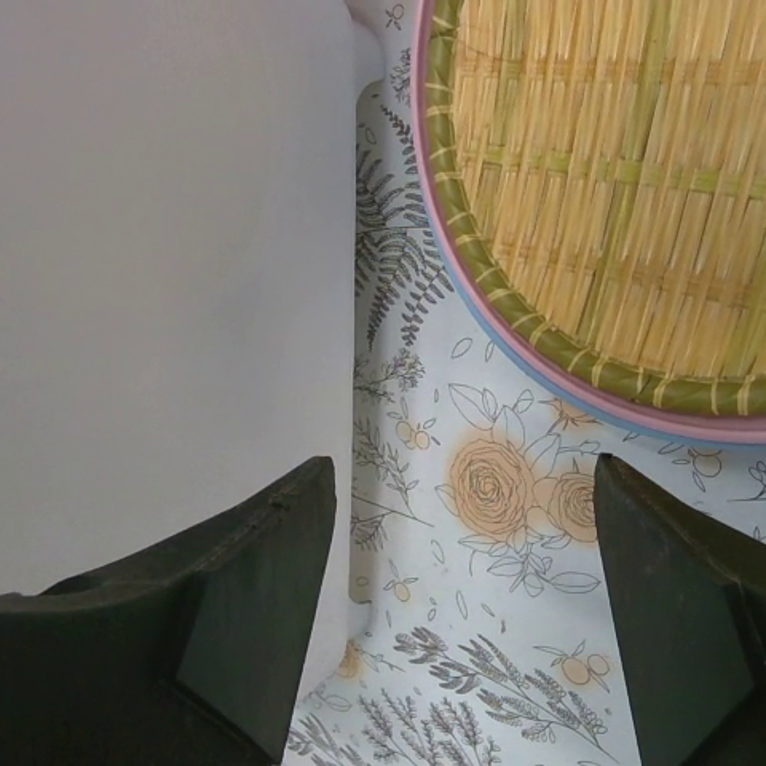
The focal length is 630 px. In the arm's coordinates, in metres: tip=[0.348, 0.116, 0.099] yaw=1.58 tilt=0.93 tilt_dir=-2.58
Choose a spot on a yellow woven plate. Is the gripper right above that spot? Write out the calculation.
Yellow woven plate: at (712, 200)
Spot straight below the gripper: (610, 420)
Gap right in the image ≈ 0.039 m
Gap up in the image ≈ 0.068 m
Image right, in the arm's axes = (cos(yaw), sin(yaw)) = (cos(1.58), sin(1.58)) = (-0.009, 1.000)
Image up, in the arm's axes = (-sin(yaw), cos(yaw)) = (-1.000, -0.009)
Move = gap right · image right + gap up · image up = 0.039 · (-0.009, 1.000) + 0.068 · (-1.000, -0.009) = (-0.068, 0.038) m
Goal = tip + move = (0.348, 0.116) + (-0.068, 0.038) = (0.280, 0.154) m
Length of the move = √((-0.068)² + 0.038²) = 0.078 m
Lined up (within 0.02 m)? 0.078 ≥ 0.02, so no
